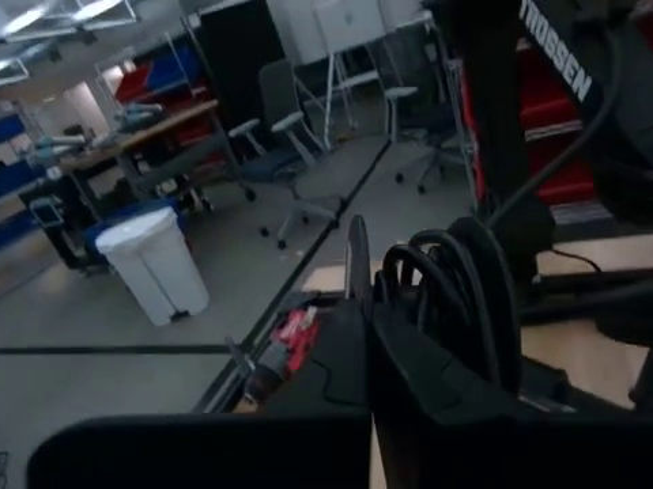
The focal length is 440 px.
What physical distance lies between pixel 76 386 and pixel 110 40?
451.7 cm

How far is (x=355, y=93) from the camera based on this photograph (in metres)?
5.386

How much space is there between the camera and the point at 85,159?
133.63 inches

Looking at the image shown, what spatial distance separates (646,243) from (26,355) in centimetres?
357.4

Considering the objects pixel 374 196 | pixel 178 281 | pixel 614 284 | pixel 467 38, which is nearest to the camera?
pixel 467 38

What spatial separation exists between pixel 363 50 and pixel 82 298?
393.5 centimetres

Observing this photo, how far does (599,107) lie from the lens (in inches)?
9.86

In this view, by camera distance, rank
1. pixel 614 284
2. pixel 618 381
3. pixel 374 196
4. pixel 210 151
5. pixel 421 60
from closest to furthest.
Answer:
pixel 618 381, pixel 614 284, pixel 421 60, pixel 374 196, pixel 210 151

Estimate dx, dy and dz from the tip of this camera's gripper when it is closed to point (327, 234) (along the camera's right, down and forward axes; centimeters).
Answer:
(-0.5, -9.0, 296.5)

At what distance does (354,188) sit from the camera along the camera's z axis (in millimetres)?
3612

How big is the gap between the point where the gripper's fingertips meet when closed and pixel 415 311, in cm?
2.8

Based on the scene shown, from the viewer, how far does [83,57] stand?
17.331 feet

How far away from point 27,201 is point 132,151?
100.1cm

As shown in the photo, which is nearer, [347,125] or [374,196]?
[374,196]

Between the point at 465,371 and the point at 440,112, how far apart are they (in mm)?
3164

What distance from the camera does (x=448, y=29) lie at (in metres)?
0.395

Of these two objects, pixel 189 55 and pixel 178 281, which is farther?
pixel 189 55

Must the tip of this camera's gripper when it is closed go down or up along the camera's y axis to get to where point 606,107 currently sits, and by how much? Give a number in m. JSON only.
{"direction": "up", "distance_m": 0.096}

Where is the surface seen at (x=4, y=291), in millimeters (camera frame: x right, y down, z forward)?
(-3245, 474, 4456)

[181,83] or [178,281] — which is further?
[181,83]

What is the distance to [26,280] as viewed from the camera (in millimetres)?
4579

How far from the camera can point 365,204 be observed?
3.304 meters

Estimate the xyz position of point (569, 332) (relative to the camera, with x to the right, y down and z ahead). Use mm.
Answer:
(291, 105, 517)

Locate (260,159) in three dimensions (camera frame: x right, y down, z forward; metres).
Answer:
(-0.495, -0.641, 3.340)

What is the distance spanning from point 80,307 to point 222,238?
1216 millimetres

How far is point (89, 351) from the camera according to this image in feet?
9.069

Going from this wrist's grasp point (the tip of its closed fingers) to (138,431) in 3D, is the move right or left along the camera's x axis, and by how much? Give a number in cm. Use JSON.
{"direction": "left", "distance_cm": 2.7}
